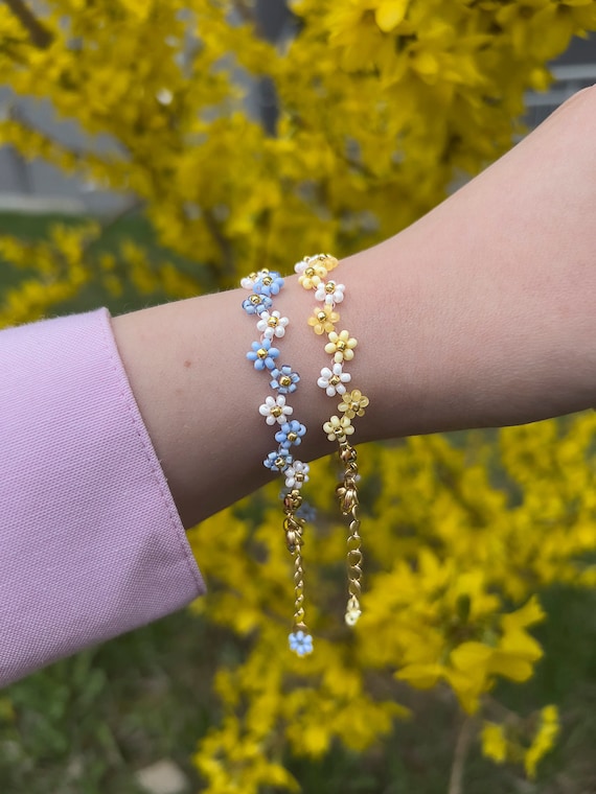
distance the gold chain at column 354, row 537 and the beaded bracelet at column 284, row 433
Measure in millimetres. 43 millimetres
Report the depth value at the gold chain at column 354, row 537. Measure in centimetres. 30.2 centimetres
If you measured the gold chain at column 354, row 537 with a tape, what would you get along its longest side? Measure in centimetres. 5.7 centimetres
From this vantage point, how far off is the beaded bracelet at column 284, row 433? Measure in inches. 11.2 inches
